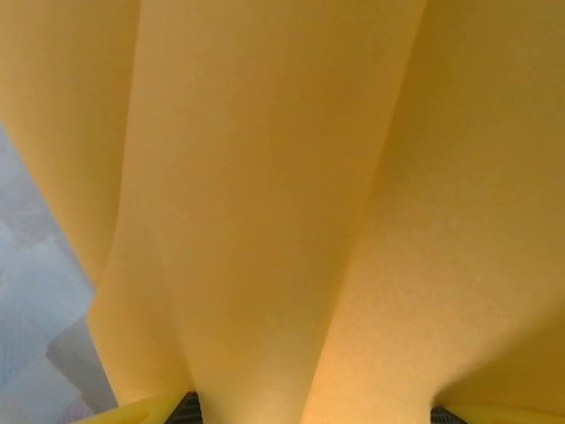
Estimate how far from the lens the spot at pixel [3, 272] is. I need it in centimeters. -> 10.5 cm
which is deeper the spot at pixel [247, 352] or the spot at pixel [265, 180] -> the spot at pixel [247, 352]
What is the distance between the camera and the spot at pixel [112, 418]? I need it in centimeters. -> 7.8 cm
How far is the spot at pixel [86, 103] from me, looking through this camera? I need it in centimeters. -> 7.0 cm
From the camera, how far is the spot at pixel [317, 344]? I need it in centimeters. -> 8.2 cm
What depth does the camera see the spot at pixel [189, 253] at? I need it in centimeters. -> 7.9 cm
